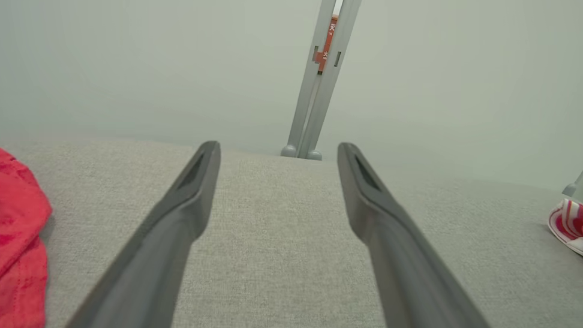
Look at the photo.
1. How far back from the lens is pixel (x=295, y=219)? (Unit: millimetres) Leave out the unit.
327
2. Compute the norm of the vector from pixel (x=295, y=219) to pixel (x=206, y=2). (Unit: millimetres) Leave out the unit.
502
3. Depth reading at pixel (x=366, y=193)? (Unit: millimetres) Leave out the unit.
86
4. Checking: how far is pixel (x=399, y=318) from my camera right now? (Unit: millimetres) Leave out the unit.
66
